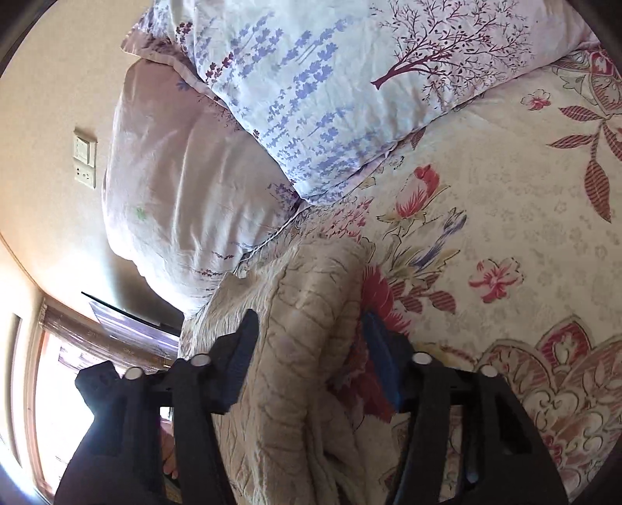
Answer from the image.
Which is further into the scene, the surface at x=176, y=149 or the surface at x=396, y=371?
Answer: surface at x=176, y=149
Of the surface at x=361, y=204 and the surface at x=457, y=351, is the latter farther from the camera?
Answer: No
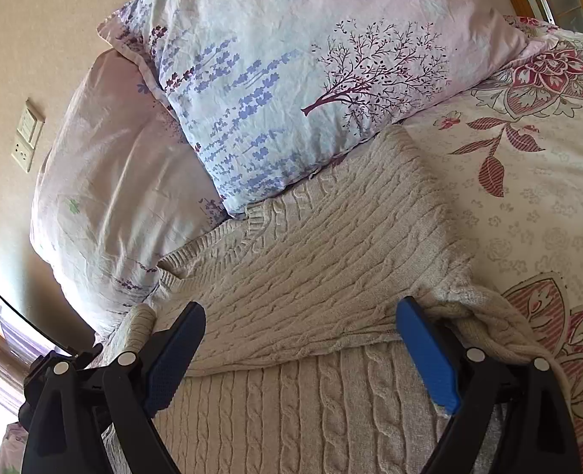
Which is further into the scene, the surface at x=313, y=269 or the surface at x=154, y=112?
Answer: surface at x=154, y=112
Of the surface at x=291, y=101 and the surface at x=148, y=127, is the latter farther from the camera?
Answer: Yes
